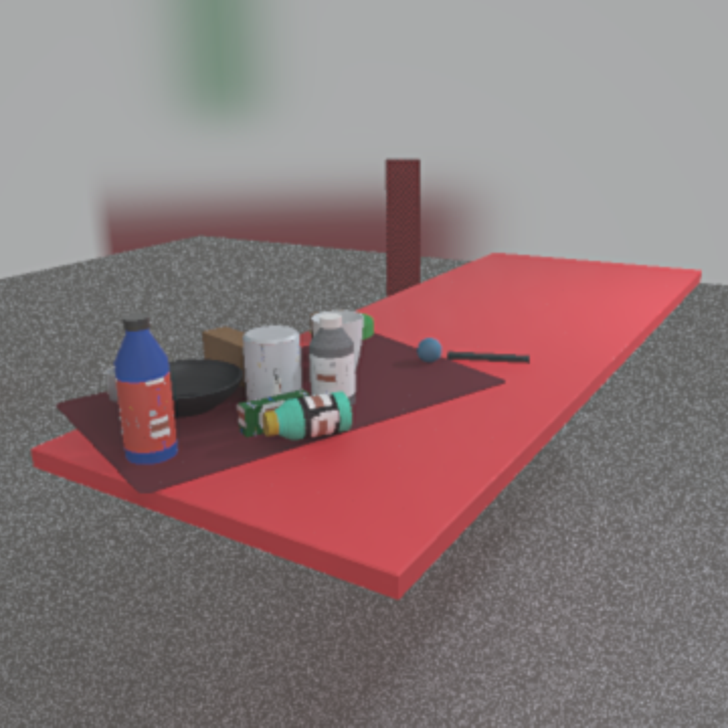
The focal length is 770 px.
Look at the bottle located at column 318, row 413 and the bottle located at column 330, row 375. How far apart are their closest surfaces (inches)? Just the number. 1.7
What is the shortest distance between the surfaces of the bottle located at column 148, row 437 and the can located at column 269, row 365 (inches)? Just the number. 4.8
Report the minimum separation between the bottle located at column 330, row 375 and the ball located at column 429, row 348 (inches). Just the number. 6.7
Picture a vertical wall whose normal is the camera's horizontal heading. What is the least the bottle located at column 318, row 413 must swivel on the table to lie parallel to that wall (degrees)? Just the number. 23
